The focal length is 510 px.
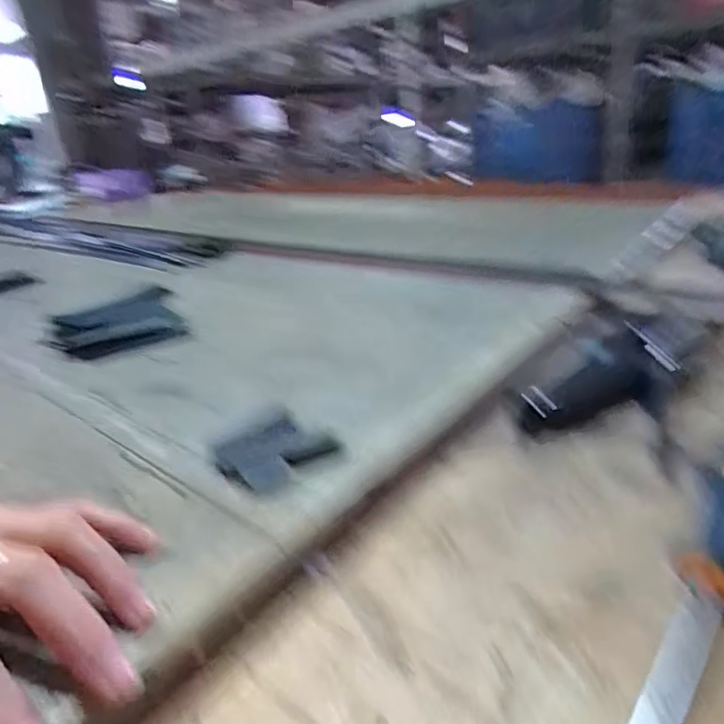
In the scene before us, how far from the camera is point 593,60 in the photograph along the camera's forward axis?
2.24 m

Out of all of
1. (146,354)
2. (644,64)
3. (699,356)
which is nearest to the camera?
(699,356)

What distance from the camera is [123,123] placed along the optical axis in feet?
7.74

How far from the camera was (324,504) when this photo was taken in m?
0.26

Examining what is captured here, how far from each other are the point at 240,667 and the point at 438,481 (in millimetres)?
135

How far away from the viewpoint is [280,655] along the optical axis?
0.20 meters

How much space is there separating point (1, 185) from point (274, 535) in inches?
94.47

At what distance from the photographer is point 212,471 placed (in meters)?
0.28

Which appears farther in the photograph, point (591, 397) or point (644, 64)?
point (644, 64)

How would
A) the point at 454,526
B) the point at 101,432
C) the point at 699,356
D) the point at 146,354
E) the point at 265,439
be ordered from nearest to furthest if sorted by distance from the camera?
the point at 454,526
the point at 265,439
the point at 101,432
the point at 699,356
the point at 146,354

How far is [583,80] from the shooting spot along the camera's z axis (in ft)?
6.80

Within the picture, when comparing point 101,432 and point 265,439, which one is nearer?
point 265,439

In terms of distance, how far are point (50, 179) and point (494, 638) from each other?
96.39 inches

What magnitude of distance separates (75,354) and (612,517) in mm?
447

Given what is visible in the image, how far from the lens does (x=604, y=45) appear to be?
2.13m

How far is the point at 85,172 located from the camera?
7.100 feet

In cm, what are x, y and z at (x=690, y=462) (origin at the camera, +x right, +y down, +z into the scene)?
(17.7, 5.4, 27.7)

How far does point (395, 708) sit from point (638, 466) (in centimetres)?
18.4

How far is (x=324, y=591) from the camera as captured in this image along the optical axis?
22.8 cm

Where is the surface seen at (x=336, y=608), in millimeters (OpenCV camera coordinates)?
(-11, 106, 221)

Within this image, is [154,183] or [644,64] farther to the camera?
[644,64]

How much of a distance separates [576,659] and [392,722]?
0.239 ft

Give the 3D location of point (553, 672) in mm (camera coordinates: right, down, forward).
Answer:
(70, 114, 189)
